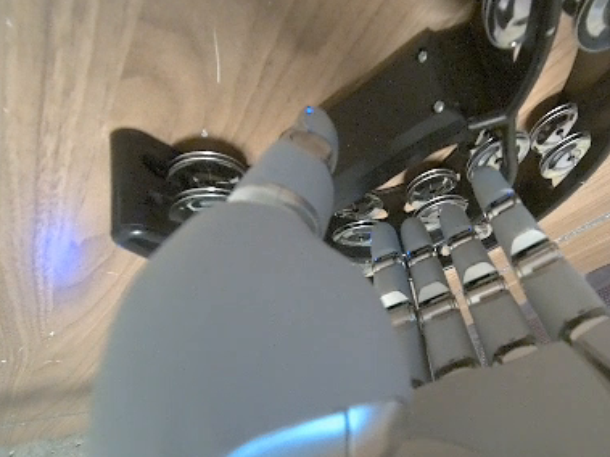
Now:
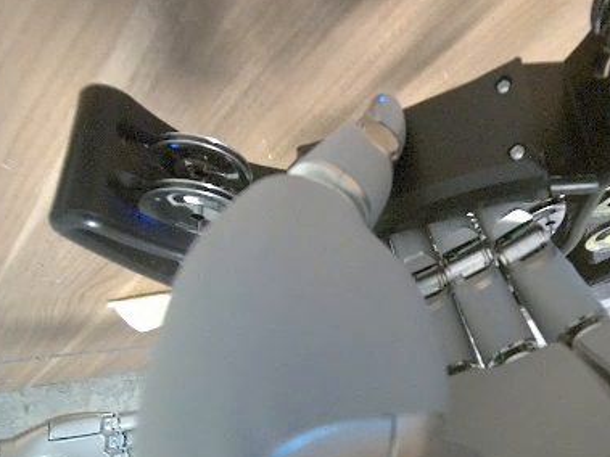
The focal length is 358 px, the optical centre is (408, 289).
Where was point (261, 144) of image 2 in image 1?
hidden
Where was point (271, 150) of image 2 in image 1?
hidden
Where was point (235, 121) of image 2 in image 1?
hidden
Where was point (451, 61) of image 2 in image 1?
hidden
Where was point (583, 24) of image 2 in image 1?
out of view
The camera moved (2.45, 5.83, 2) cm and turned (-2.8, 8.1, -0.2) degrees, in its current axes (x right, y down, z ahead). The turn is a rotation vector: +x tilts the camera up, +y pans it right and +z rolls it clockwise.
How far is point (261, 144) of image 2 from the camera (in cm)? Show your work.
Match in image 1: hidden, so can't triangulate
Depth by eye ≈ 28.0 cm
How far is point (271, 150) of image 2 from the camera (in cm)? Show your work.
Match in image 1: hidden, so can't triangulate
Depth by eye ≈ 29.0 cm
